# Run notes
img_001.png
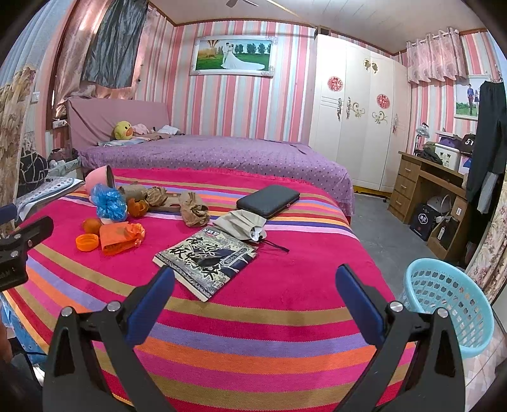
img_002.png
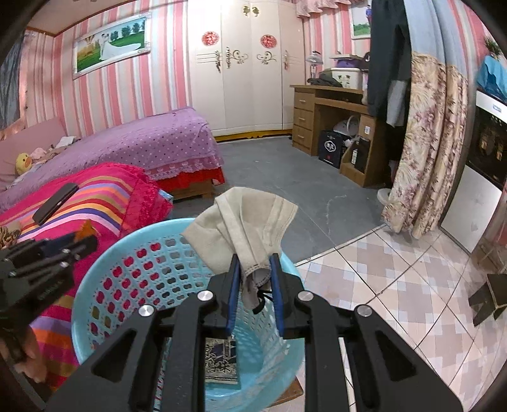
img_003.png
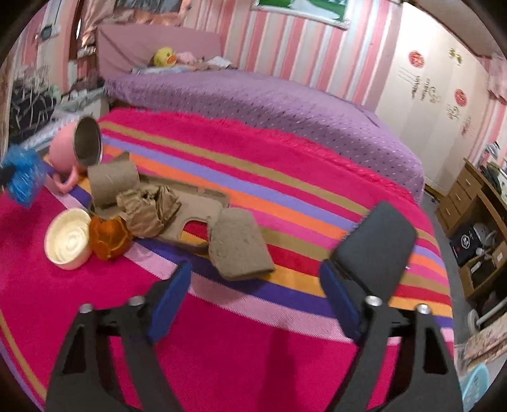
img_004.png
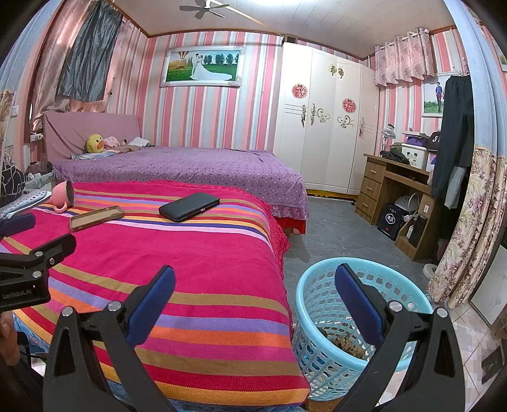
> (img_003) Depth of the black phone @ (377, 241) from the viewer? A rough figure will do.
0.2 m
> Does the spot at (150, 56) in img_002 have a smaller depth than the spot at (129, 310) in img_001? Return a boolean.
false
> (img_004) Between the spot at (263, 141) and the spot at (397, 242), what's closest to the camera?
the spot at (397, 242)
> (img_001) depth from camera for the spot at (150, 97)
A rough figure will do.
2.3 m
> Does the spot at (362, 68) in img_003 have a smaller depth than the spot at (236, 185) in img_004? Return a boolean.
false
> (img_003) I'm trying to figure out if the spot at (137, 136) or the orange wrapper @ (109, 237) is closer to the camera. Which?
the orange wrapper @ (109, 237)
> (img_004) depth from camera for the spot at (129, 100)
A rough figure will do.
2.4 m
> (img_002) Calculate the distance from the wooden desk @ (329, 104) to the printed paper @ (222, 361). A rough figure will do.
1.8 m
